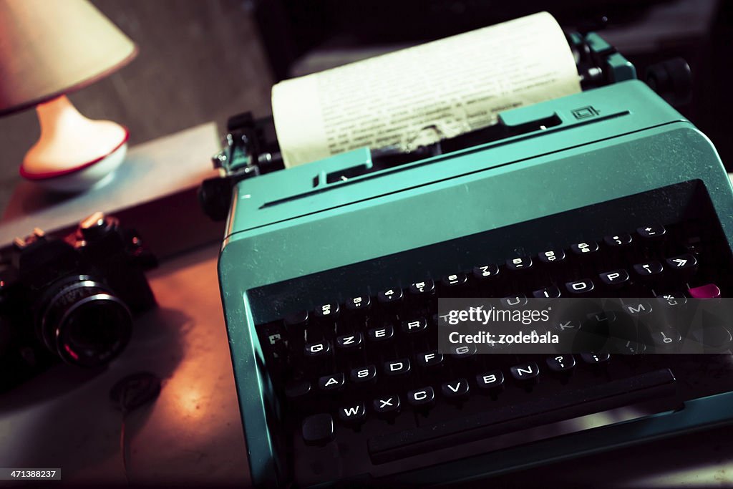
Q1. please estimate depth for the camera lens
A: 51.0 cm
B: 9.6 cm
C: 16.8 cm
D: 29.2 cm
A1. A

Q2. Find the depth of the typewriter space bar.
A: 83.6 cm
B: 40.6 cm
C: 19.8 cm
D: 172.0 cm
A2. B

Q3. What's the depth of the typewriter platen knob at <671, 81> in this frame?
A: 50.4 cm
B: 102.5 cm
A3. A

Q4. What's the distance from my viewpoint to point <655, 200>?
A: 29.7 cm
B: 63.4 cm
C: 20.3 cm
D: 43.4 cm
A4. D

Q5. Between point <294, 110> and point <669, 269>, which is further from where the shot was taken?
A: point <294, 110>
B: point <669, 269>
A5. A

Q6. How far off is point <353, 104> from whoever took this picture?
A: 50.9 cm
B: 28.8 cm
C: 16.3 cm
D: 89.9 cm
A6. A

